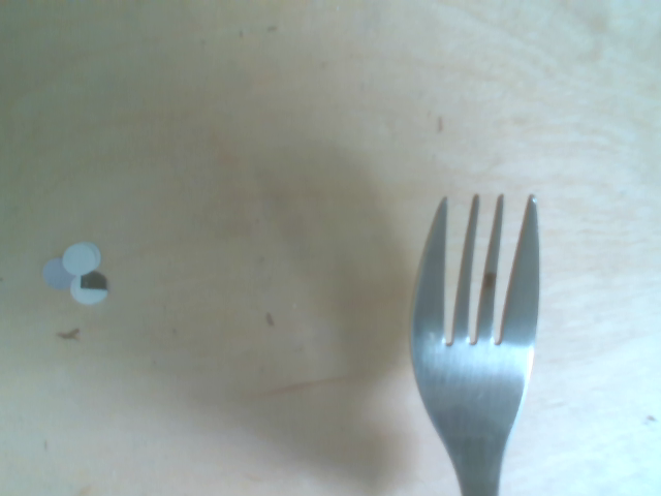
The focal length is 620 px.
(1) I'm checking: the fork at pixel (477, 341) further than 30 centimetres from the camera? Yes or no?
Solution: No
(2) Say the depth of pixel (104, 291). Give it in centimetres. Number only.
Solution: 15.9
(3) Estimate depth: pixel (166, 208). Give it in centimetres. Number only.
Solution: 16.0
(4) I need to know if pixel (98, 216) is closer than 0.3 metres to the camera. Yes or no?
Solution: Yes
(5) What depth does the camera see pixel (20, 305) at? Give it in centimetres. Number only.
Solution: 15.8
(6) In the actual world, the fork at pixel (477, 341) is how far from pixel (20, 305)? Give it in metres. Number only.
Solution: 0.112
